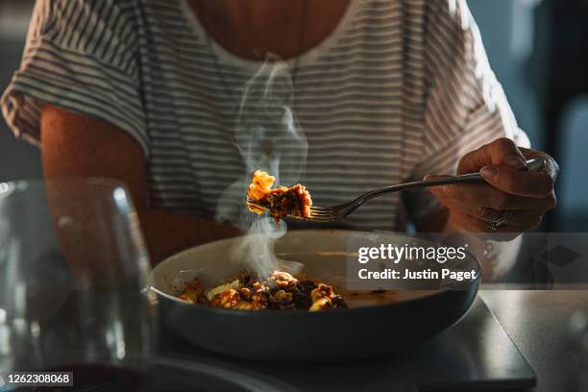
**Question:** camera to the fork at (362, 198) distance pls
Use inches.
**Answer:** 25.6 in

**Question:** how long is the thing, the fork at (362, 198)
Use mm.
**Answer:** 190 mm

